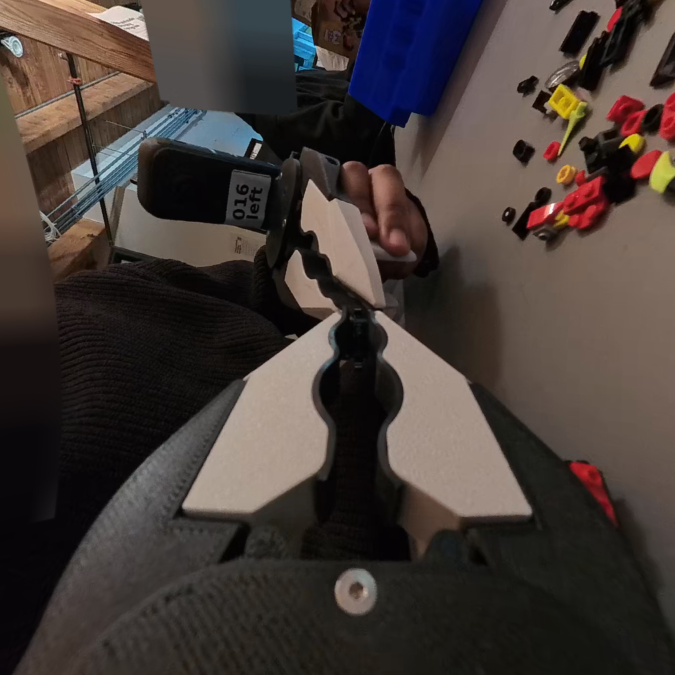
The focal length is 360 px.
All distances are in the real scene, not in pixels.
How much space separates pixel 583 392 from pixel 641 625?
0.09 m

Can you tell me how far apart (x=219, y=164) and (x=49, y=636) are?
237mm

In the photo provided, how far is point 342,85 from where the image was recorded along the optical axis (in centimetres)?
97.9

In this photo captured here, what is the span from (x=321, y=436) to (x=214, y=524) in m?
0.03

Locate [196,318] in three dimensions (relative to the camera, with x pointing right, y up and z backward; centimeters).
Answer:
(-13.1, 1.7, -34.5)

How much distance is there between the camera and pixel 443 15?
35.7cm

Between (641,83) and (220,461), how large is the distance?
0.19 m

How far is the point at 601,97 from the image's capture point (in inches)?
5.83

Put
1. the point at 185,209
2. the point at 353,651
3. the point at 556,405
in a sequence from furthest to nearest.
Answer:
the point at 185,209
the point at 556,405
the point at 353,651

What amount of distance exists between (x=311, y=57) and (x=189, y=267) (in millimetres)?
2041

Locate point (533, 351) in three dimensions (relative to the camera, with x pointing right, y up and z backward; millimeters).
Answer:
(85, -7, -149)

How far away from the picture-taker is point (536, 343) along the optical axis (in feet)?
0.49

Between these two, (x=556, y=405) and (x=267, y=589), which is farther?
(x=556, y=405)

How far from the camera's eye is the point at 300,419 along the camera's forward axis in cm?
8.3

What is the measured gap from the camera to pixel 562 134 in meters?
0.17

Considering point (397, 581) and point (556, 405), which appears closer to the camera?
point (397, 581)

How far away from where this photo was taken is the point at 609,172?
127mm

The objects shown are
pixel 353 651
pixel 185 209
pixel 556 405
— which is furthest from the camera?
pixel 185 209

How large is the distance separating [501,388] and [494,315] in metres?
0.04

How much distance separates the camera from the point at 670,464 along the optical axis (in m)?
0.09

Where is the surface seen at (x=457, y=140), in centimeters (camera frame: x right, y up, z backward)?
(10.9, 17.6, -31.9)

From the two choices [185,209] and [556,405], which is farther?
[185,209]

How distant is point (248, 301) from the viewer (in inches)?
17.17
